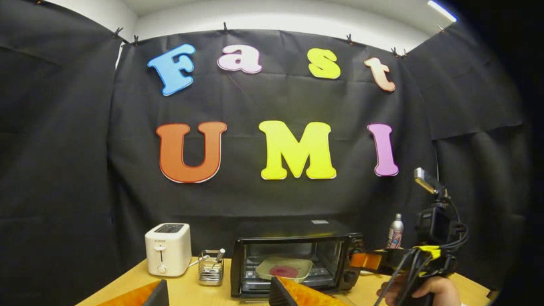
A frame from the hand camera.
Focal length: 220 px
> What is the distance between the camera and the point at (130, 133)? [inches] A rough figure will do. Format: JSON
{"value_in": 32}
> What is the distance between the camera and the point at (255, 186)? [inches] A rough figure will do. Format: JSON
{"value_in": 34}
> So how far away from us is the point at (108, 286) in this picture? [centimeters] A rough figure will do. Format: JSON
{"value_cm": 33}
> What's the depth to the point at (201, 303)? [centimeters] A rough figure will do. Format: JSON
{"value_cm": 36}
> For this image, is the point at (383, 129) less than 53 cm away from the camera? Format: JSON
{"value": false}
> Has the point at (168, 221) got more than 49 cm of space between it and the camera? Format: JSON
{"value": true}
